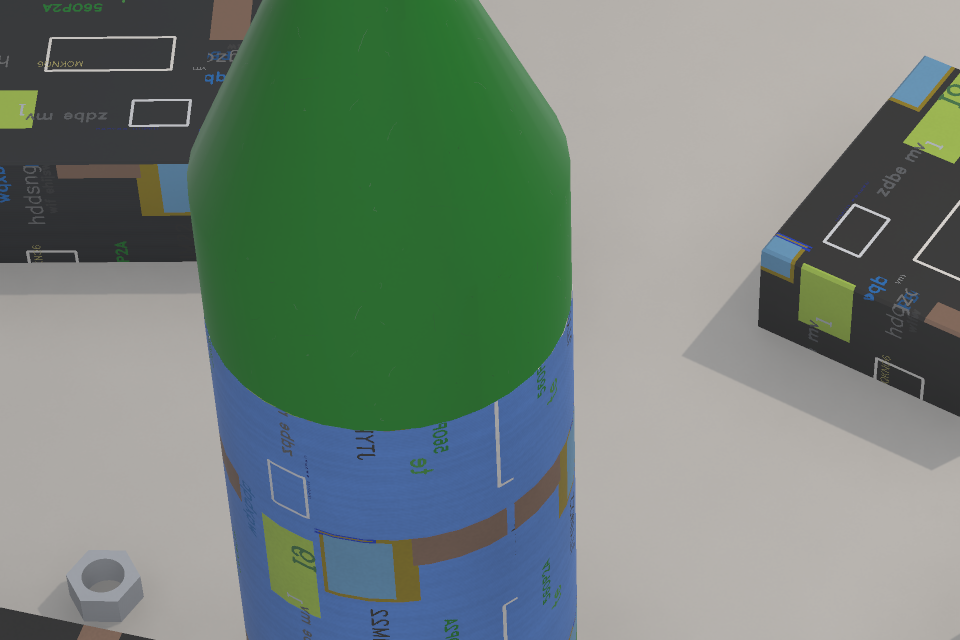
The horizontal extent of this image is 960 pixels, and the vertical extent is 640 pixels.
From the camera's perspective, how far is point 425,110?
0.615 m

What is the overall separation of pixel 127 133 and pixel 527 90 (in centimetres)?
25.8

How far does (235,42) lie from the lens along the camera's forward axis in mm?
900

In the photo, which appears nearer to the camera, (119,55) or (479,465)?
(479,465)

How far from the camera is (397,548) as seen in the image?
0.681 metres

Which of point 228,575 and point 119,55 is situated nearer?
point 228,575

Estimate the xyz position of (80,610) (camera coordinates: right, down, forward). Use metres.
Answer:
(-0.098, 0.071, 0.812)

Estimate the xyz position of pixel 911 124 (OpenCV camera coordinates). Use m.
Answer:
(0.115, -0.052, 0.882)

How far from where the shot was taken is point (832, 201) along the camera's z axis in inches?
33.99

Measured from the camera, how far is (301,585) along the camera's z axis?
0.699 meters

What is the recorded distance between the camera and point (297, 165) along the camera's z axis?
0.620 m

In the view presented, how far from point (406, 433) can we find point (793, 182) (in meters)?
0.282

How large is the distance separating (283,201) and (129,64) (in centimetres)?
28.1

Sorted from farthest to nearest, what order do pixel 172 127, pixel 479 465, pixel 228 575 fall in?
pixel 172 127, pixel 228 575, pixel 479 465

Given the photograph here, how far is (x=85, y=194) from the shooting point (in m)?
0.878

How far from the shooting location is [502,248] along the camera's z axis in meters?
0.632

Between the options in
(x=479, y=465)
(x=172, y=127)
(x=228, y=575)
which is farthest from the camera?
(x=172, y=127)

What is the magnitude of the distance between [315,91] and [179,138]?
26.7 cm

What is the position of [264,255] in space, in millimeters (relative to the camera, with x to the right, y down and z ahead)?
(-41, -12, 631)

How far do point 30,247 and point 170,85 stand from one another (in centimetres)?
5.8

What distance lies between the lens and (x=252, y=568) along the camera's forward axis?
0.713 meters

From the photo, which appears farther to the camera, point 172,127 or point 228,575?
point 172,127

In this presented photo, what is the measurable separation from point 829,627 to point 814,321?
0.092m
